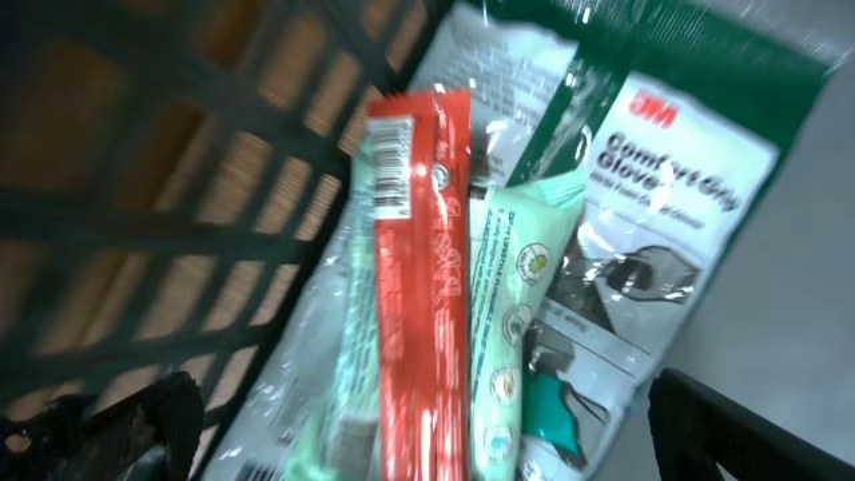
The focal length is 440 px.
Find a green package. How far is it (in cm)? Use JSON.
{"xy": [532, 213], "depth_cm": 14.3}
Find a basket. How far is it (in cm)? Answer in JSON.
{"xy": [182, 119], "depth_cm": 9.6}
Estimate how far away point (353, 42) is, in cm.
13.4
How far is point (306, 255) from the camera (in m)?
0.163
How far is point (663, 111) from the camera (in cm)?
15.9
